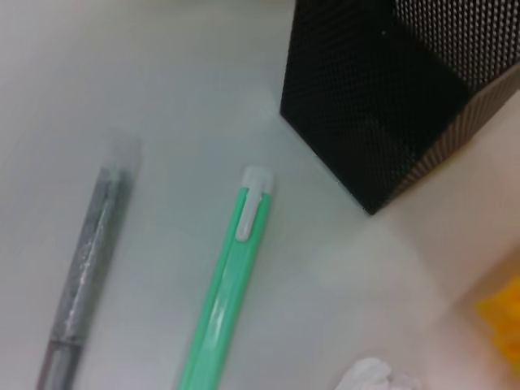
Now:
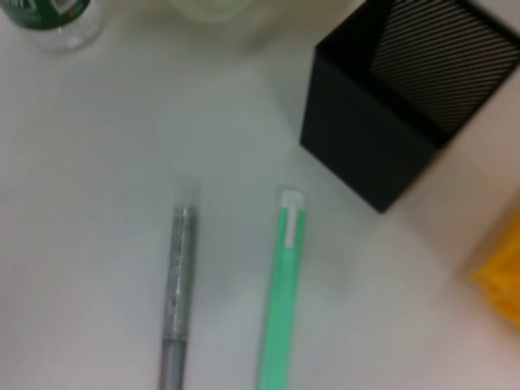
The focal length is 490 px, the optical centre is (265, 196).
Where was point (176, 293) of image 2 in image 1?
[80, 281]
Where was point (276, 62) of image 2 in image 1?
[264, 14]
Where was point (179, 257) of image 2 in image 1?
[94, 234]
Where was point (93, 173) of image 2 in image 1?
[5, 111]
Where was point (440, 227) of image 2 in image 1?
[444, 242]
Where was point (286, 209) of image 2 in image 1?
[247, 189]
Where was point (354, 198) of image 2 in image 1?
[337, 191]
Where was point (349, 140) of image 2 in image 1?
[340, 100]
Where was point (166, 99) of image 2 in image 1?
[118, 37]
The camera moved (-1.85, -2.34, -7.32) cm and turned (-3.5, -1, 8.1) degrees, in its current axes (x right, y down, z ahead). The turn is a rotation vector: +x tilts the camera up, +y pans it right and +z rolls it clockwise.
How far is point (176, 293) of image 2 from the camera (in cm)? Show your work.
Same point in image 1: (80, 281)
Lens distortion: small
Without the rotation = (80, 281) rotated by (3.5, 1, -8.1) degrees = (103, 274)
Shift in x = 103 − 176 = -73 px
Pixels from centre = 103 − 265 = -162 px
Depth = (focal length × move right − pixels from centre × move ahead) ÷ shift = (490 × (-1.85) − (-162) × (-7.32)) ÷ (-73) = (-906.5 − 1185.84) ÷ (-73) = -2092.34 ÷ (-73) = 28.7 cm
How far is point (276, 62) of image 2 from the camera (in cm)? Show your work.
Same point in image 1: (264, 14)
Lens distortion: small
Without the rotation = (264, 14) rotated by (3.5, 1, -8.1) degrees = (244, -19)
Shift in y = -19 − 62 = -81 px
Pixels from centre = -19 − 196 = -215 px
Depth = (focal length × move down − pixels from centre × move ahead) ÷ shift = (490 × (-2.34) − (-215) × (-7.32)) ÷ (-81) = (-1146.6 − 1573.8) ÷ (-81) = -2720.4 ÷ (-81) = 33.6 cm
